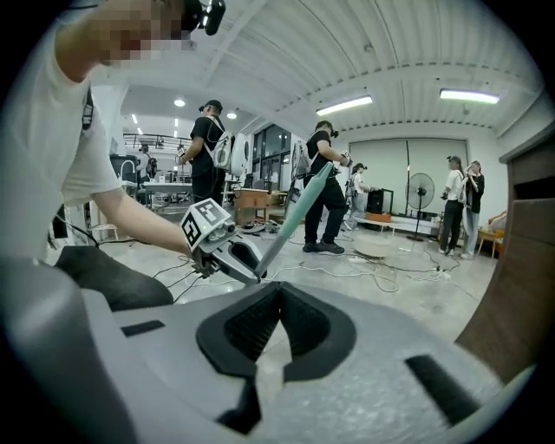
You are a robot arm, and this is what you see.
depth of the spot at column 330, row 100: 7.2 ft
depth of the spot at column 313, row 123: 11.5 ft
depth of the spot at column 375, row 261: 4.2 ft
